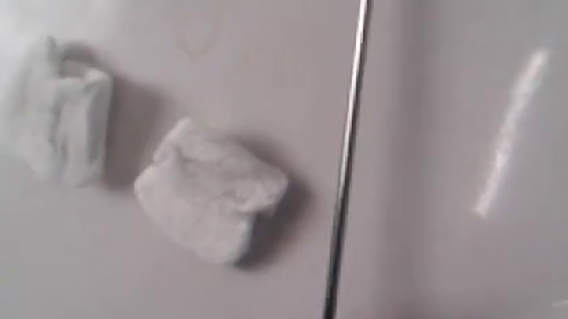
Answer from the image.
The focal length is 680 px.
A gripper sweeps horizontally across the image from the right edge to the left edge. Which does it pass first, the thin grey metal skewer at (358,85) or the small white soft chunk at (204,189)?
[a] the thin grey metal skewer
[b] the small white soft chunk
a
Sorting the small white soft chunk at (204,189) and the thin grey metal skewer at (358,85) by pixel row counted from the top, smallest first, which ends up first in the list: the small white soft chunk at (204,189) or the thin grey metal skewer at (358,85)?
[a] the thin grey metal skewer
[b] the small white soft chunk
a
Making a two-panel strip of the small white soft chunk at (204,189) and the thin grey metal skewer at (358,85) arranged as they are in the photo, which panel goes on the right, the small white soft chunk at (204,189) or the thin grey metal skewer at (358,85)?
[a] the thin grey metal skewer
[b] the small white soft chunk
a
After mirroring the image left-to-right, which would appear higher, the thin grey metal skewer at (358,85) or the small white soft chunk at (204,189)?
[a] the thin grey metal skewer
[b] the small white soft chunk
a
